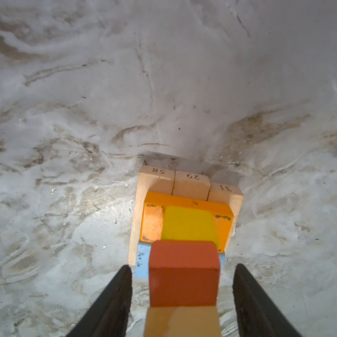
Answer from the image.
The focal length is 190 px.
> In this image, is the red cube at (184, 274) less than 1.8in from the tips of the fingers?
yes
